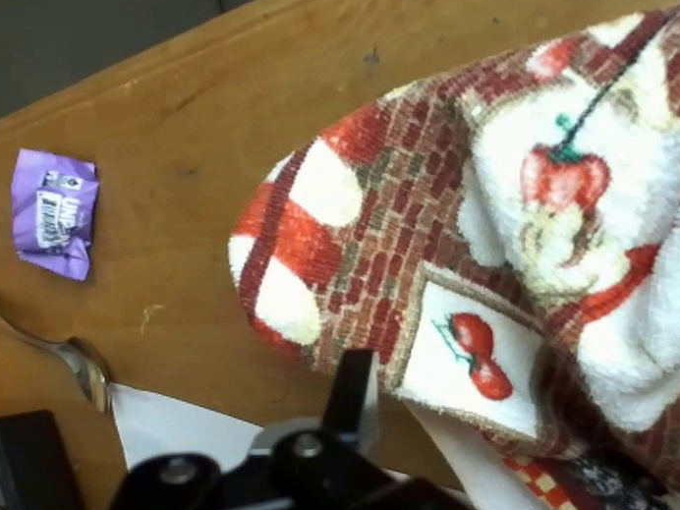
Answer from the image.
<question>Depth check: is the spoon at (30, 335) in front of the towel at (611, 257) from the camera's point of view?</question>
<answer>No</answer>
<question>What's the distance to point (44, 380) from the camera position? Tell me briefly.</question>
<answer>Looks like 53.1 centimeters.</answer>
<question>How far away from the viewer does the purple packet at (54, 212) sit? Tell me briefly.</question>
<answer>The depth is 42.7 centimeters.</answer>
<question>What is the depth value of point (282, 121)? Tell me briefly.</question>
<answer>The camera is 32.3 centimeters from point (282, 121).</answer>
